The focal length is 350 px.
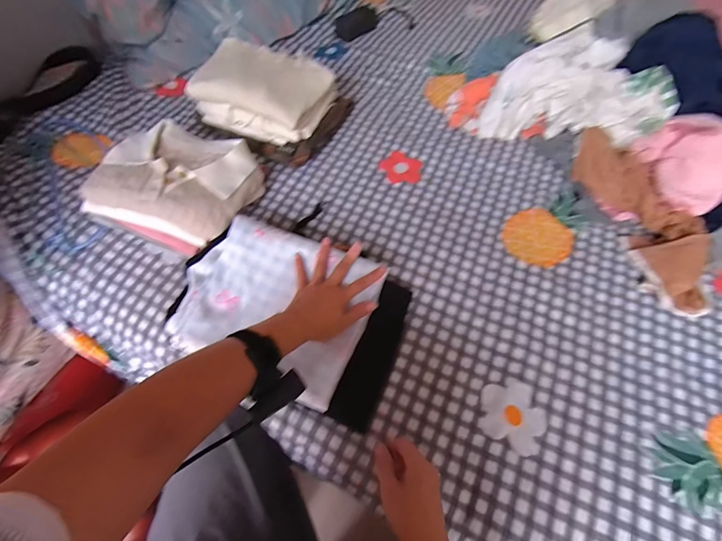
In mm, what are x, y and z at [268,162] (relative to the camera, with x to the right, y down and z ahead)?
(-196, -229, 731)

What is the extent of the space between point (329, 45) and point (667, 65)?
787 millimetres

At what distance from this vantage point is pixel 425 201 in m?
0.678

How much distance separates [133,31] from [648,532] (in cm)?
138.4

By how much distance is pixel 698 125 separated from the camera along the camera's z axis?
0.603m

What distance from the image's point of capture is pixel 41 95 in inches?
33.00

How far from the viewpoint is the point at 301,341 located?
449mm

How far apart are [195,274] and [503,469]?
1.705 ft

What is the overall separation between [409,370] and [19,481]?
414mm

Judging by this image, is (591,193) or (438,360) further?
(591,193)

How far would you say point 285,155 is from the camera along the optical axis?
71.9cm

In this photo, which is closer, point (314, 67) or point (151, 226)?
point (151, 226)

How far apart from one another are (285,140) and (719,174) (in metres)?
0.790

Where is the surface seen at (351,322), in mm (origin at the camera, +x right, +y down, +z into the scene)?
(-14, 74, 496)

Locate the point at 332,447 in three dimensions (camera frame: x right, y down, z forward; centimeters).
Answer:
(-3.9, 24.2, 47.1)

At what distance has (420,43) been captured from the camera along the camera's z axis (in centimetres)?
97.3

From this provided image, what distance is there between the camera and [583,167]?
685 millimetres

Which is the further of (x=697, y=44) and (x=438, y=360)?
(x=697, y=44)

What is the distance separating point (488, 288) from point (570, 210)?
0.260 m

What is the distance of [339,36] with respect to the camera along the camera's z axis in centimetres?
101.1

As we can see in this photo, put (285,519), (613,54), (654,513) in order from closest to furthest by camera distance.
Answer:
(654,513), (285,519), (613,54)

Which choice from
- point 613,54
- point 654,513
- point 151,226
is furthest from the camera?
point 613,54

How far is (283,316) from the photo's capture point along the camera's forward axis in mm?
446
